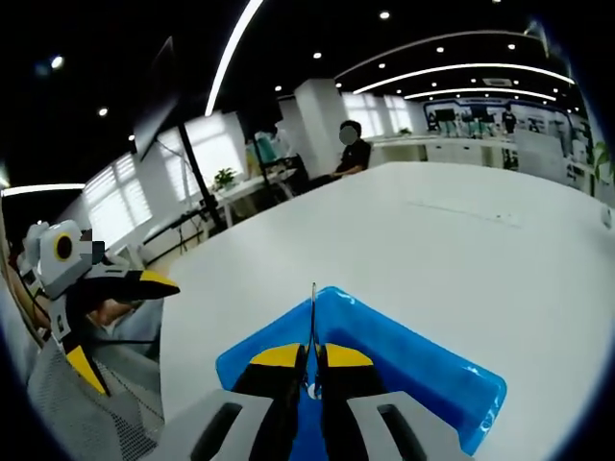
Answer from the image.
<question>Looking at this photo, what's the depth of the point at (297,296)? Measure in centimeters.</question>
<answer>Maybe 26.2 cm.</answer>
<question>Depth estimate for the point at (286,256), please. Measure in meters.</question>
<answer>I'd say 0.368 m.</answer>
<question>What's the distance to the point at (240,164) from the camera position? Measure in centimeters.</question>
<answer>Its depth is about 377.1 cm.</answer>
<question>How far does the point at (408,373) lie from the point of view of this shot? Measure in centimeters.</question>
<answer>Roughly 11.6 cm from the viewpoint.</answer>
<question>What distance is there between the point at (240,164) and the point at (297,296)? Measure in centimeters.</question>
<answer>I'd say 415.4 cm.</answer>
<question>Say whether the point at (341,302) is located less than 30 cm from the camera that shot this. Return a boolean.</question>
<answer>true</answer>
